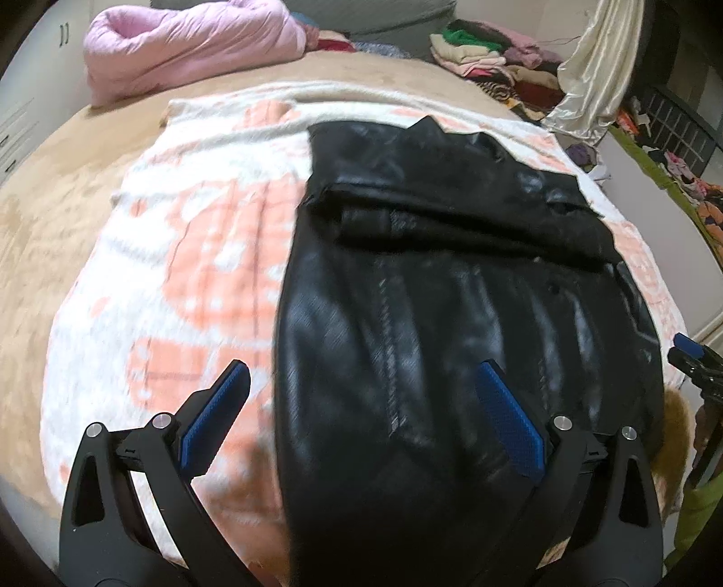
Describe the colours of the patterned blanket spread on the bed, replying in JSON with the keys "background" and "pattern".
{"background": "white", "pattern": "orange-pink"}
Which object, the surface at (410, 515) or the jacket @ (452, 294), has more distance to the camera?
jacket @ (452, 294)
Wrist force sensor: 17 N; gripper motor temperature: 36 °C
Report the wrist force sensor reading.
17 N
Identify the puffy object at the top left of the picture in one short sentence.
It is a bunched-up pink quilt.
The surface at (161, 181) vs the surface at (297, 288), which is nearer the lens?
surface at (297, 288)
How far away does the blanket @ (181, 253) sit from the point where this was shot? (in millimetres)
186
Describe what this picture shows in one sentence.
A shiny black garment lies on a white and orange-pink blanket on a bed, with gripper fingers in the foreground and piles of clothes and bedding behind.
